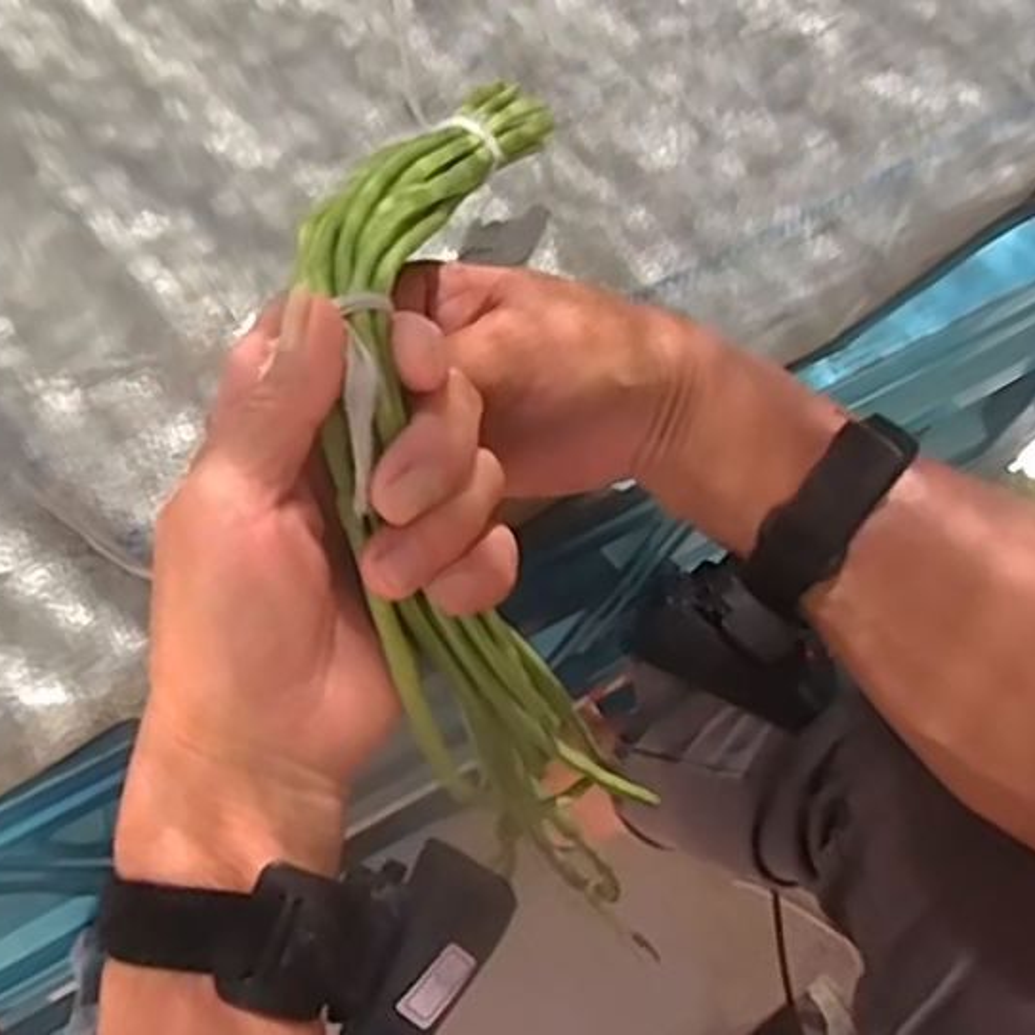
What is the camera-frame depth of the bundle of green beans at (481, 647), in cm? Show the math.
Edges: (480, 84), (603, 908)
Real size across the line of sight ~ 26.9 cm
Size in the image = sqrt((603 - 480)**2 + (908 - 84)**2) = 833 px
Focal length ~ 1100 px
Depth = focal length * real size / size in the image = 1100 * 26.9 / 833 = 35.5 cm
